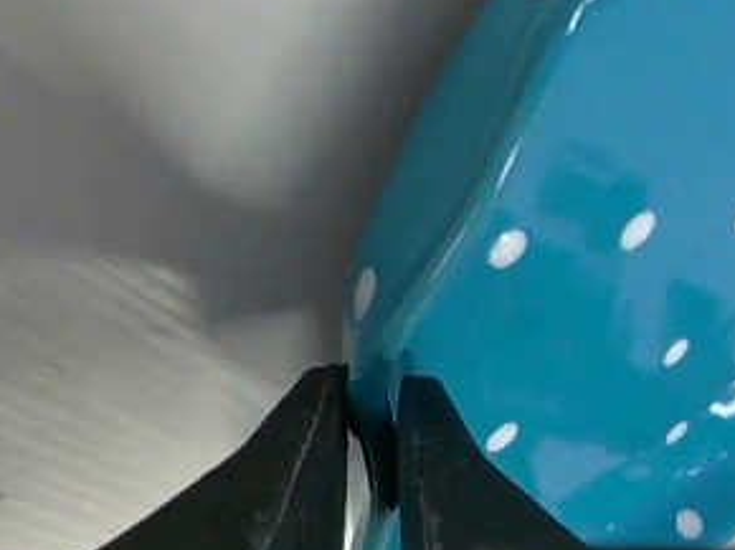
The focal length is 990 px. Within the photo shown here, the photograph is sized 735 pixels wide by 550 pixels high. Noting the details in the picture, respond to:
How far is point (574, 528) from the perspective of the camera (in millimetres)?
226

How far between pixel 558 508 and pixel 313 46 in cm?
13.3

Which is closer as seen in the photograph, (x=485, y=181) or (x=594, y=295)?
(x=485, y=181)

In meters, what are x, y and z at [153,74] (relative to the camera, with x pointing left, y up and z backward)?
(0.026, 0.024, -0.122)

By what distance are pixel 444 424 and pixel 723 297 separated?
0.115m

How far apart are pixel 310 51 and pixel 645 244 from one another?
8.0cm

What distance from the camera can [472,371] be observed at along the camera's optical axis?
0.174 m

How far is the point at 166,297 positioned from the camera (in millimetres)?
145

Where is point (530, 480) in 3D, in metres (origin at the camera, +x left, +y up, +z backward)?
(-0.035, -0.044, -0.210)

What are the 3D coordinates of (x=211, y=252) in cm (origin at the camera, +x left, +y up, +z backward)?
(2.2, 0.3, -14.4)

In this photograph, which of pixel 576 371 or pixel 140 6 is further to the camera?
pixel 576 371

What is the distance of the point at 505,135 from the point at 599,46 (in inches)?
1.21

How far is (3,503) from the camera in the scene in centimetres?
15.6

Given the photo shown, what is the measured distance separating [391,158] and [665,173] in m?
0.052

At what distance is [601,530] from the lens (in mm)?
230

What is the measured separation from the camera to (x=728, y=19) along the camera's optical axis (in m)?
0.152

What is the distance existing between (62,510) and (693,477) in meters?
0.151

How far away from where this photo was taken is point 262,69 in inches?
5.07

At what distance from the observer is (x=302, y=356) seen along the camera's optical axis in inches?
6.60

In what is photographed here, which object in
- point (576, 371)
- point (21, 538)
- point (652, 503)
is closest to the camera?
point (21, 538)

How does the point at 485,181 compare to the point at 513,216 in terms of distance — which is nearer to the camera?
the point at 485,181

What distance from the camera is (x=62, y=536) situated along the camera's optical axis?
16.7 cm

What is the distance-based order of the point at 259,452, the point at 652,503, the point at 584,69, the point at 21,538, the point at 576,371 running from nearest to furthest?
the point at 259,452 < the point at 584,69 < the point at 21,538 < the point at 576,371 < the point at 652,503
